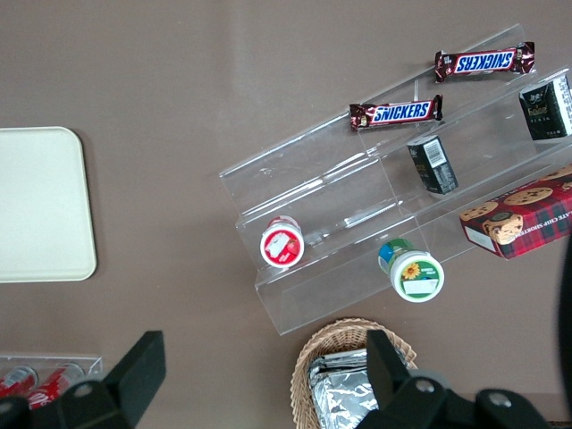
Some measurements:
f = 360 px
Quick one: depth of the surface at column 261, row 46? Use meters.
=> 0.544 meters
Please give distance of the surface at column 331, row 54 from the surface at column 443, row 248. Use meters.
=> 0.331 meters
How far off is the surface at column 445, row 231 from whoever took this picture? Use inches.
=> 19.1 inches
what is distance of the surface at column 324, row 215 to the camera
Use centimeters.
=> 58.6 centimeters
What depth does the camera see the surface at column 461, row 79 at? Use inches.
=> 21.5 inches
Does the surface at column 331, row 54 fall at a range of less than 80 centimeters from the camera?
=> yes
